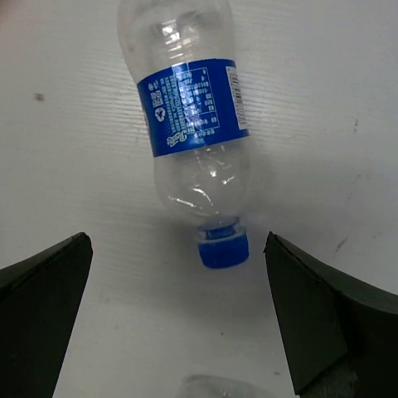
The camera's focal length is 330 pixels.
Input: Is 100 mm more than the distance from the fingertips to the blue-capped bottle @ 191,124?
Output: yes
